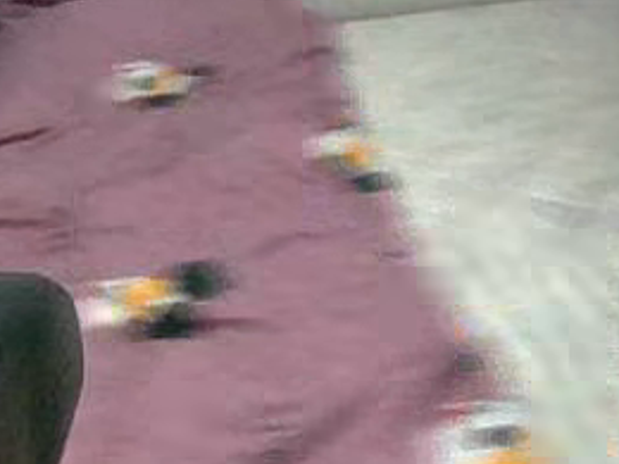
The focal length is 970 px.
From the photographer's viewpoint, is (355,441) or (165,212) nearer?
(355,441)

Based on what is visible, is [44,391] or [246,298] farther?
[246,298]

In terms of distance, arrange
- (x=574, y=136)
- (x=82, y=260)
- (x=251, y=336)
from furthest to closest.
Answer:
(x=574, y=136)
(x=82, y=260)
(x=251, y=336)

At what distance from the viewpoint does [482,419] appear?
62.3 centimetres

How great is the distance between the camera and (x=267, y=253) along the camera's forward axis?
835 mm

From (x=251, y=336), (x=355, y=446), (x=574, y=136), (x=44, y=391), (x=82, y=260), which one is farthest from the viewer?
(x=574, y=136)

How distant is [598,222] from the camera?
866mm

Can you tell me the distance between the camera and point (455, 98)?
1150 mm

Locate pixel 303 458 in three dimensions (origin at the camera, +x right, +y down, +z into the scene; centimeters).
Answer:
(-0.4, 14.1, 60.4)

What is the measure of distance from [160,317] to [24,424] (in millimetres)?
684

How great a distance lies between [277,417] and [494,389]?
149 millimetres

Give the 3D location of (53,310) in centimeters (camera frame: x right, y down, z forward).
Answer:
(-2.6, 0.8, 9.7)

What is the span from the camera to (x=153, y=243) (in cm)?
85.9

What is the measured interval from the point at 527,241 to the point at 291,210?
0.212 metres

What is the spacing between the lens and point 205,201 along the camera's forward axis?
918 mm

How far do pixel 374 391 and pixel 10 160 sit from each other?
0.544 meters

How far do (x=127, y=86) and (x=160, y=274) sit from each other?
0.406m

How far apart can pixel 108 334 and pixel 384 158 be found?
1.266 feet

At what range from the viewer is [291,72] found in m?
1.170

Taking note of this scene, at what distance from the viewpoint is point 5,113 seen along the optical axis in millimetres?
1092

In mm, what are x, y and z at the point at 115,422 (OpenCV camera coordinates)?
(-133, 130, 661)

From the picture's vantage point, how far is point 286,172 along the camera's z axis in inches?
37.25

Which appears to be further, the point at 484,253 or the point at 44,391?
the point at 484,253
